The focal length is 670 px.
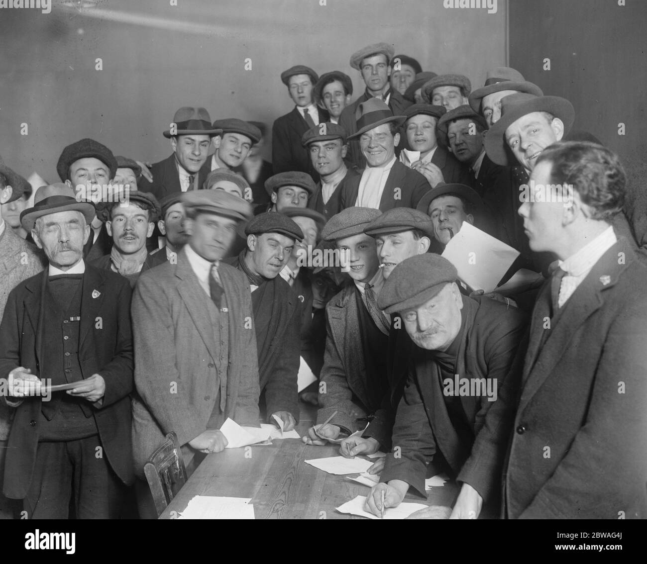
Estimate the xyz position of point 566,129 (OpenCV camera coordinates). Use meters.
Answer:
(1.23, -0.78, 3.43)

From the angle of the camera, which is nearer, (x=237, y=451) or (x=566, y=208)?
(x=566, y=208)

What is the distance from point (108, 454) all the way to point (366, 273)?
1.78m

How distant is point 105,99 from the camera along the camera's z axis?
24.2 feet

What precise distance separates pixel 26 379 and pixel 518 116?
285 cm

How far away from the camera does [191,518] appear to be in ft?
7.94

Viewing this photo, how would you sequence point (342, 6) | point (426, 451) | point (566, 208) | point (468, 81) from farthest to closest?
point (342, 6) > point (468, 81) > point (426, 451) > point (566, 208)

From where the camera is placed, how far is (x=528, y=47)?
6090 millimetres

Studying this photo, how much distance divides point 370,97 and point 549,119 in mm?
2959

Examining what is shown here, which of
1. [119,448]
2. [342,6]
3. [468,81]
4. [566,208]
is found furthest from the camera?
[342,6]

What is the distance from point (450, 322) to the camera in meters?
2.67

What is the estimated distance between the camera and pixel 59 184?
407 cm

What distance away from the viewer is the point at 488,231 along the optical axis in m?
4.11

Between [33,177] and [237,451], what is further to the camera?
[33,177]

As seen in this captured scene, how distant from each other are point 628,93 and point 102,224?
3.39 m

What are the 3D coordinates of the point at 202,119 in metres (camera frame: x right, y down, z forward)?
(-1.05, -1.41, 5.85)

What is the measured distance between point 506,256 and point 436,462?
3.88 feet

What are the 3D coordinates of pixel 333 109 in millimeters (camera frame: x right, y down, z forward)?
(91, -1535, 5996)

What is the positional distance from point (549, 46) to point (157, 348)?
3902 mm

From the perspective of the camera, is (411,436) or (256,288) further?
(256,288)

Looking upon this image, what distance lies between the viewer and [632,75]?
3594 mm

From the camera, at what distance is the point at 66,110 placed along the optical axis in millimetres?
7336

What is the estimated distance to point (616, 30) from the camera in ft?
12.4
